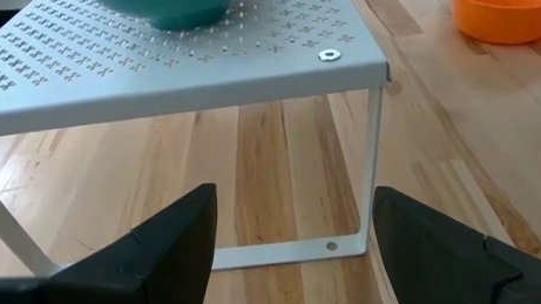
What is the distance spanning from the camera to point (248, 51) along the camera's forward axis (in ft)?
0.56

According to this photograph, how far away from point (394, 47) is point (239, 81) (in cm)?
32.7

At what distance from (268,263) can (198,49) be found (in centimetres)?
14.1

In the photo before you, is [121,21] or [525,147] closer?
[121,21]

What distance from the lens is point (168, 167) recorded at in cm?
32.5

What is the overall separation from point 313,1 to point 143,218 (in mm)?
196

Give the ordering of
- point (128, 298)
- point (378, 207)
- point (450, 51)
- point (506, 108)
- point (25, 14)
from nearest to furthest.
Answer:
1. point (128, 298)
2. point (378, 207)
3. point (25, 14)
4. point (506, 108)
5. point (450, 51)

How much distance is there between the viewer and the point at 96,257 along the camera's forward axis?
0.06 metres

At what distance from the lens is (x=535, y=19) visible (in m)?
0.37

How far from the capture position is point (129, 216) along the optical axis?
0.950ft

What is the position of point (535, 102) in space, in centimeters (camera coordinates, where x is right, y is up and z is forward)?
(23.2, 4.3, 33.0)

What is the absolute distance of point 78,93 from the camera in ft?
0.53

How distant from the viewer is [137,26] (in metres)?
0.21

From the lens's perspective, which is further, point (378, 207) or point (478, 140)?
point (478, 140)

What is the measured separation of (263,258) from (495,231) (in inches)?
5.87

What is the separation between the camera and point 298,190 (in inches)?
11.36

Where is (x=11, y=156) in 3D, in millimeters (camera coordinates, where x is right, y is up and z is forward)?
(-251, -5, 363)

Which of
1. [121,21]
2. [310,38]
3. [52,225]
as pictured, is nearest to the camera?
[310,38]

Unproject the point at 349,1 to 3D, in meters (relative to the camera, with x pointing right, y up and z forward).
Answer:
(0.041, 0.079, 0.197)

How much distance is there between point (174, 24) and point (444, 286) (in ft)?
0.57

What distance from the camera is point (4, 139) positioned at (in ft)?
1.26

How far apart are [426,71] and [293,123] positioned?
0.15 m

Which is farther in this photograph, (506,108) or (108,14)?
(506,108)
